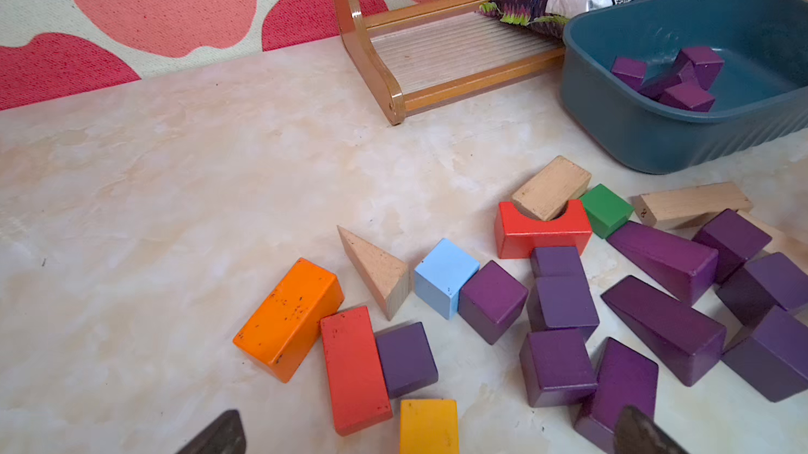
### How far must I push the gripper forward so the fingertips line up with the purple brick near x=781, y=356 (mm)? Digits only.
72

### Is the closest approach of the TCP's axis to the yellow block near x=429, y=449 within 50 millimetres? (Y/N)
N

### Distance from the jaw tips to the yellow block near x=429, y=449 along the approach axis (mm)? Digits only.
48

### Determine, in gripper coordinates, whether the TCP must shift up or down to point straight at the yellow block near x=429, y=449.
down

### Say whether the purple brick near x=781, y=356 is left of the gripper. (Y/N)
N

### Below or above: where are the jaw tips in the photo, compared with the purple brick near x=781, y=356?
below

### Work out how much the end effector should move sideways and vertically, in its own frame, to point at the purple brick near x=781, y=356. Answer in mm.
right: 180, down: 54

